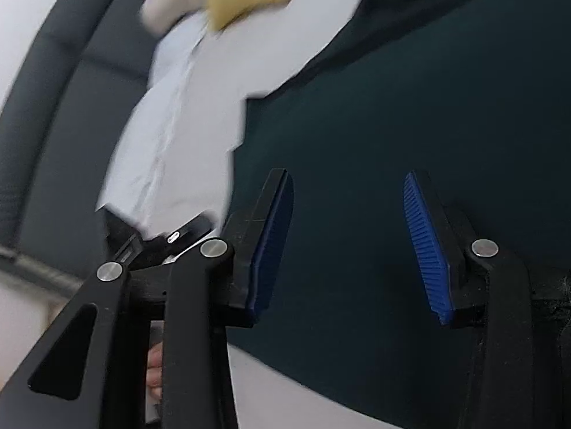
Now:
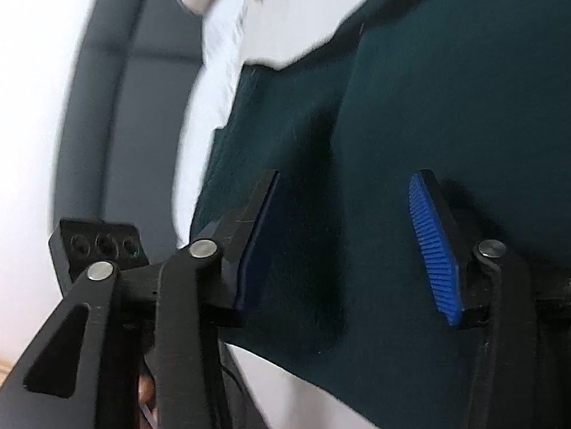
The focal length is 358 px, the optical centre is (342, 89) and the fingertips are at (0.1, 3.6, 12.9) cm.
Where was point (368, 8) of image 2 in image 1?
[323, 57]
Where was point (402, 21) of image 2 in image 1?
[347, 69]
